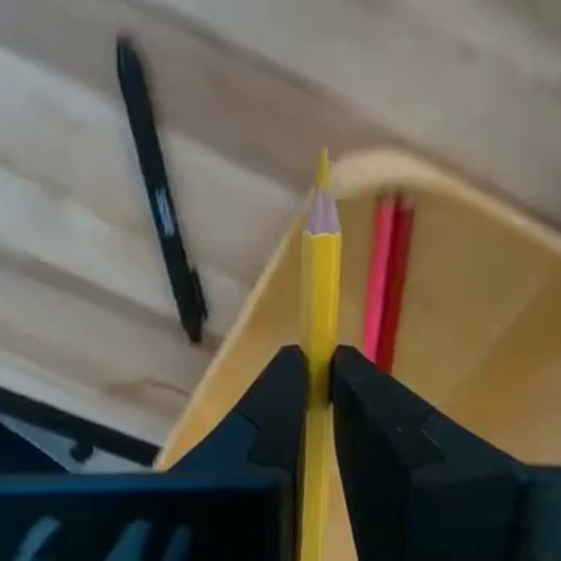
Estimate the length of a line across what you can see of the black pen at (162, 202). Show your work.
Physical size ≈ 14.5 cm
Edges: (119, 38), (200, 341)
Size in the image = √((200 − 119)² + (341 − 38)²) = 314 px
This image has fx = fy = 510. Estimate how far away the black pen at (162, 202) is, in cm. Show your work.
Depth = focal length × physical size / size in the image = 510 × 14.5 / 314 = 23.6 cm
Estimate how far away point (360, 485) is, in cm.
7.7
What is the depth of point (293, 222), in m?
0.23
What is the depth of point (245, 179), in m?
0.22
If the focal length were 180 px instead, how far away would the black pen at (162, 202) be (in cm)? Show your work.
Depth = focal length × physical size / size in the image = 180 × 14.5 / 314 = 8.3 cm
